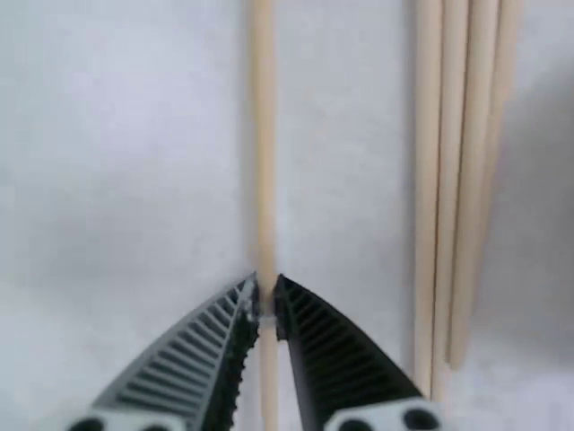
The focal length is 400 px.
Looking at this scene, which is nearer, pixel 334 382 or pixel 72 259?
pixel 334 382

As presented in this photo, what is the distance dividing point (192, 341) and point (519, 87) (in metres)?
0.11

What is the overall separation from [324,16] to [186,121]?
49mm

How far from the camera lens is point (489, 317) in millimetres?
146

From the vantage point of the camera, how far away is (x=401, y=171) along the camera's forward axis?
0.414 feet

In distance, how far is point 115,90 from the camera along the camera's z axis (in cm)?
11.7

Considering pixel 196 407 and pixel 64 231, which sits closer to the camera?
pixel 196 407

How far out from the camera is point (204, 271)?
5.54 inches

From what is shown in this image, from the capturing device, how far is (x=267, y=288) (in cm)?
14.0

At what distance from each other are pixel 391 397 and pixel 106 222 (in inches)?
4.00

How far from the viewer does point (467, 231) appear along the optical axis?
0.13 metres

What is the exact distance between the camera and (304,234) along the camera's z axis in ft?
0.45

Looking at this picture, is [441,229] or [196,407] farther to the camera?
[441,229]

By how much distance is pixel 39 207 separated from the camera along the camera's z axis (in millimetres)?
132

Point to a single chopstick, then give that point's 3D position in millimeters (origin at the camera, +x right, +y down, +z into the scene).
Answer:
(262, 145), at (-8, -22, 123)

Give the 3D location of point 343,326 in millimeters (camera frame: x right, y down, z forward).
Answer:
(14, 28, 105)

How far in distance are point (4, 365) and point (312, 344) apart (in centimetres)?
13.5

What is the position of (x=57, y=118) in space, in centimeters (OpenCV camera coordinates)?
(-6.8, -2.9, 12.1)
